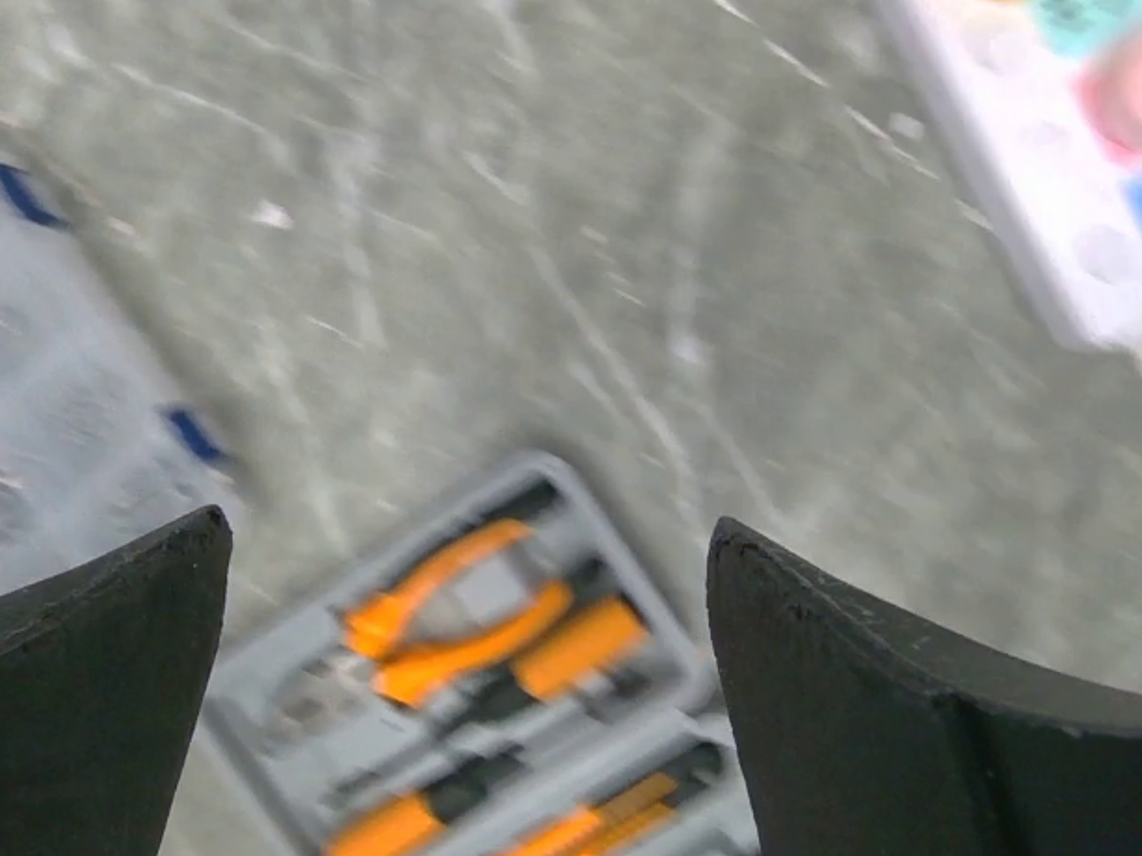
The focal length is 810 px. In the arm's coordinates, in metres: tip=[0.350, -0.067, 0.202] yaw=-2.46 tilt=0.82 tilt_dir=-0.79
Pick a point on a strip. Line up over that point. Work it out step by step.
Strip: at (1100, 170)
Going straight down, the gripper lands at: (534, 443)
Gap right in the picture ≈ 0.200 m
Gap up in the picture ≈ 0.103 m
Picture right, in the arm's axes = (cos(yaw), sin(yaw)) = (cos(-2.46), sin(-2.46)) = (-0.777, -0.630)
Picture up, in the arm's axes = (-sin(yaw), cos(yaw)) = (0.630, -0.777)
Move = gap right × picture right + gap up × picture up = 0.200 × (-0.777, -0.630) + 0.103 × (0.630, -0.777) = (-0.091, -0.206) m
New position = tip + move = (0.350, -0.067) + (-0.091, -0.206) = (0.259, -0.273) m
Length of the move = √((-0.091)² + (-0.206)²) = 0.225 m
Lined up before the move (within 0.02 m)? 0.225 ≥ 0.02, so no
